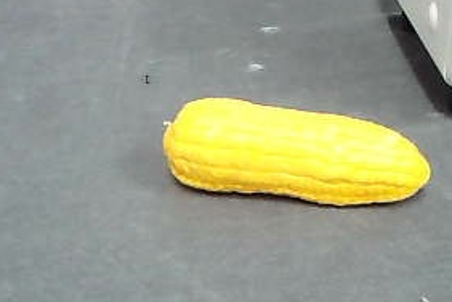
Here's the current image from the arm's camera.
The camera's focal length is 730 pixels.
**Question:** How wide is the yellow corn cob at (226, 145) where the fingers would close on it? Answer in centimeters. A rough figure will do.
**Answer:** Roughly 4 cm

